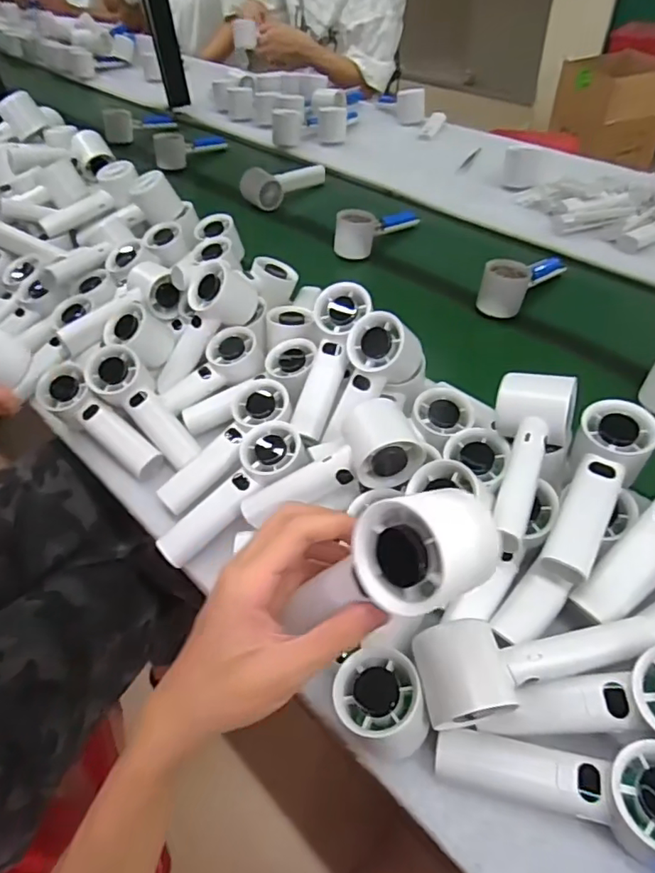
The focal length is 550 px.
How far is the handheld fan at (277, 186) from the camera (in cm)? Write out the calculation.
Opposite edges: (238, 185), (325, 182)
Actual span ≈ 15.0 cm
Apparent span = √((325 − 238)² + (185 − 182)²) = 87 px
Depth = focal length × actual span ÷ apparent span = 550 × 15.0 ÷ 87 = 94.8 cm
